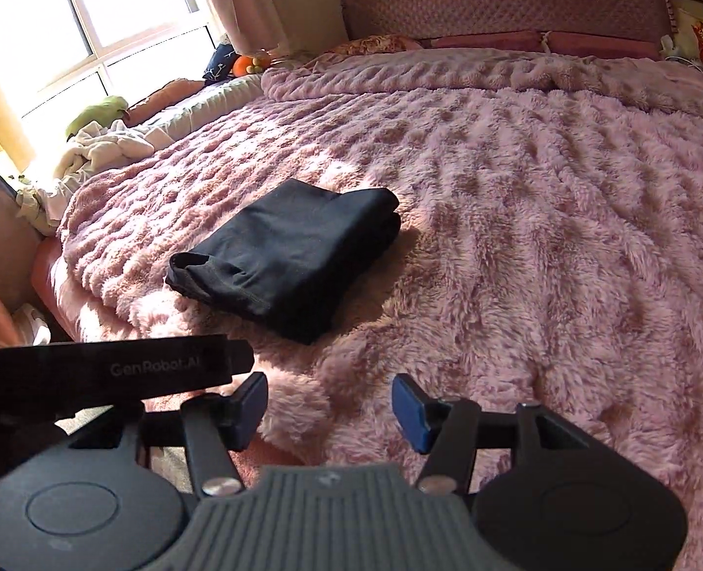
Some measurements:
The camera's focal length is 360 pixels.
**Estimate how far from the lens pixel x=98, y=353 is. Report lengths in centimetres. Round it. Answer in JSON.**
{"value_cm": 9}

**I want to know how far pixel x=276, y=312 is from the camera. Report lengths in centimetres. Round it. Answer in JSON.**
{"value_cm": 31}

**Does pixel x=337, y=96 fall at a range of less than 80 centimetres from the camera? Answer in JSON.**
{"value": false}

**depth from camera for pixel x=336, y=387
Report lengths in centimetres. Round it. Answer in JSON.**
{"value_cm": 27}

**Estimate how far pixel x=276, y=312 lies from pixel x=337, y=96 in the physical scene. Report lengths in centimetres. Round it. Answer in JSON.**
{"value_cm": 99}

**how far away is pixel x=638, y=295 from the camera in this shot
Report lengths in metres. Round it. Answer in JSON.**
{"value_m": 0.24}

